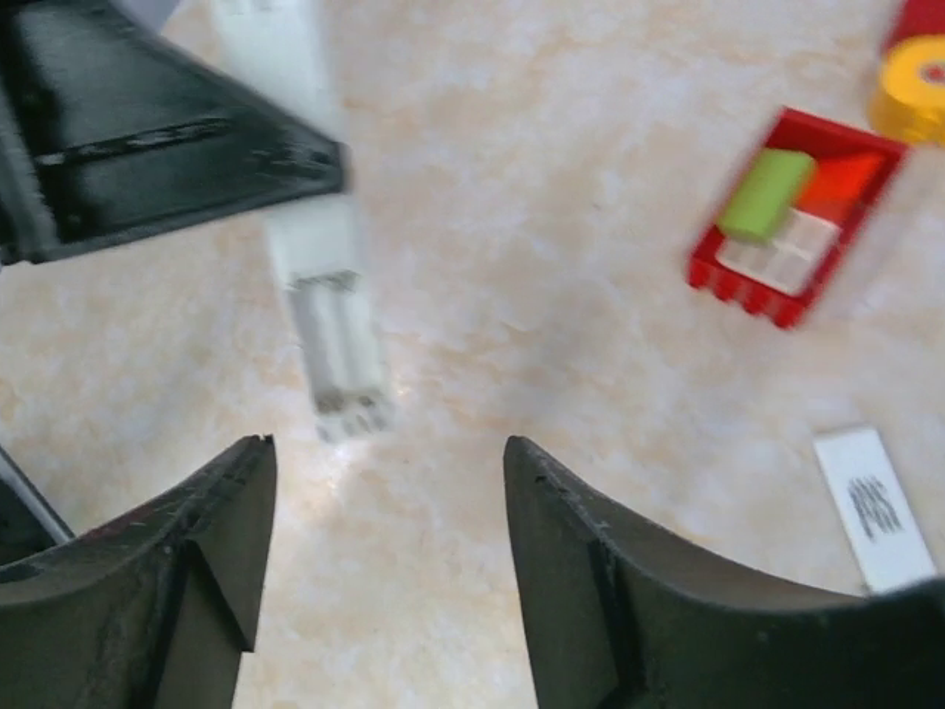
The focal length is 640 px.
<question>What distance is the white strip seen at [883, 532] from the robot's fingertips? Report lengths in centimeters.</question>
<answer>28.5</answer>
